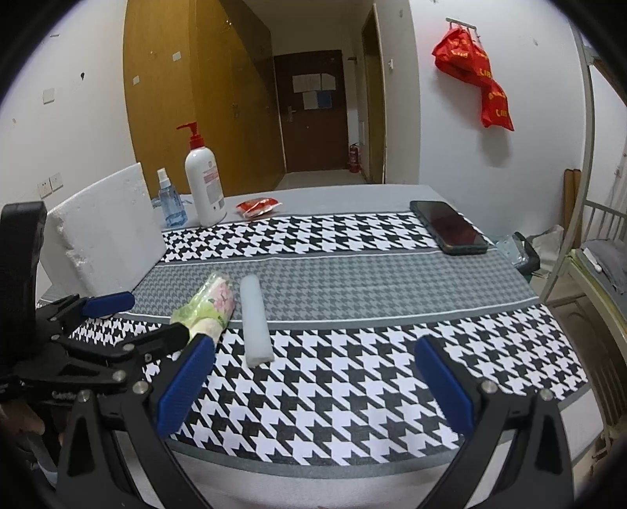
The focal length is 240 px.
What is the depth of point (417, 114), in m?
1.027
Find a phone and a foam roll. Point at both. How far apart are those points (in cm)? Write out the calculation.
Phone: at (453, 234), depth ≈ 29.6 cm
Foam roll: at (258, 343), depth ≈ 18.6 cm
Offset in the image plane ≈ 26.6 cm
Depth offset = 29.6 − 18.6 = 11.0 cm
Total distance = √(offset in the image plane² + depth offset²) = √(26.6² + 11.0²) = 28.8 cm
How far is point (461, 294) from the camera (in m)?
0.219
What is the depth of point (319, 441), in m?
0.125
